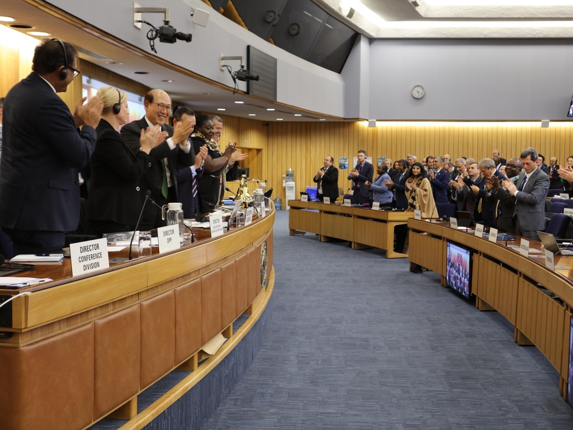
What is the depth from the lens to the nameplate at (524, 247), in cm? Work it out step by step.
Edge pixels: (526, 239), (523, 255)
Actual size across the line of sight: about 11.9 cm
Size in pixels = sqrt((526 - 523)^2 + (255 - 239)^2) = 16 px
Focal length: about 530 px
Depth = focal length * actual size / size in pixels = 530 * 11.9 / 16 = 394.2 cm
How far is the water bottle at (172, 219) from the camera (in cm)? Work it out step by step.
Edge pixels: (179, 202), (181, 244)
Actual size across the line of sight: about 21.2 cm
Size in pixels = sqrt((181 - 179)^2 + (244 - 202)^2) = 42 px
Depth = focal length * actual size / size in pixels = 530 * 21.2 / 42 = 267.5 cm
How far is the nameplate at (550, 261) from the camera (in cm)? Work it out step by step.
Edge pixels: (548, 250), (550, 269)
Actual size across the line of sight: about 12.0 cm
Size in pixels = sqrt((550 - 548)^2 + (269 - 250)^2) = 19 px
Depth = focal length * actual size / size in pixels = 530 * 12.0 / 19 = 334.7 cm
